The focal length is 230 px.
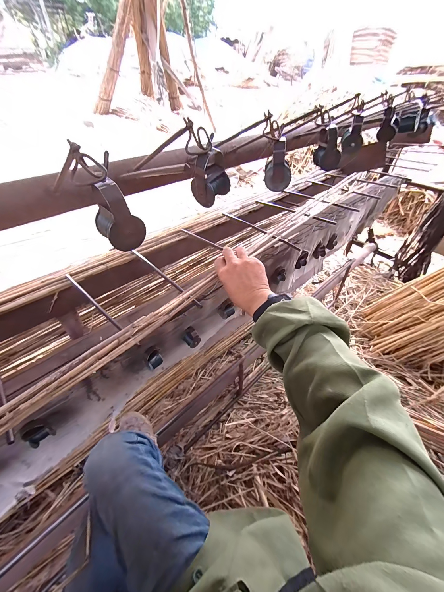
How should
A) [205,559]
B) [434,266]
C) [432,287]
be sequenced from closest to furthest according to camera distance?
1. [205,559]
2. [432,287]
3. [434,266]

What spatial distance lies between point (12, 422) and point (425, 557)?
0.361m

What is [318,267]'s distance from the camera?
1.277 metres

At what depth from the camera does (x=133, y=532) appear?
33.7cm

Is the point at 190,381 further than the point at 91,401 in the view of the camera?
Yes

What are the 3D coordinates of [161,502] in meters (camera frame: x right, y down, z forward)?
(-0.097, 0.327, 0.367)

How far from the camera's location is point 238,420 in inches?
42.24

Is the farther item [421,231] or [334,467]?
[421,231]

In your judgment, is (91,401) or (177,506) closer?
(177,506)

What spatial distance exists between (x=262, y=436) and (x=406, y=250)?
1.659 meters

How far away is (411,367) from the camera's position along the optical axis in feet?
4.196

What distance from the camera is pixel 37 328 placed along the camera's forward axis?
26.64 inches

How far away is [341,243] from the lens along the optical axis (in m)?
1.408

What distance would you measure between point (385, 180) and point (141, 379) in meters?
1.743

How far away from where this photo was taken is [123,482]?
1.164 ft

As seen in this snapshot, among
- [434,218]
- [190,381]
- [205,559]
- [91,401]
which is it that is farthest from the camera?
[434,218]

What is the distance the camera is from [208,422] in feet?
3.570

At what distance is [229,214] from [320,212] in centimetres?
53.5

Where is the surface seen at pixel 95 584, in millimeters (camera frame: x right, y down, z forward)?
(-226, 517, 416)

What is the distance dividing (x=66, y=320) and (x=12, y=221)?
0.875 ft

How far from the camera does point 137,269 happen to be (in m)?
0.687

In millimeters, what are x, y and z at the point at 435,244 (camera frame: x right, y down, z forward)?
(1435, -346, 1556)

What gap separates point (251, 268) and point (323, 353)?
0.583ft
